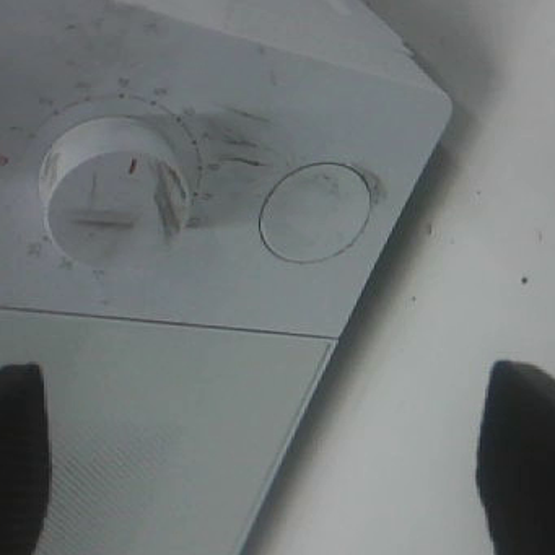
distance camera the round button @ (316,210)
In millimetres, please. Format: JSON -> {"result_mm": 245}
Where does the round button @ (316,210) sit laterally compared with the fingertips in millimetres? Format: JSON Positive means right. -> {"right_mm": 19}
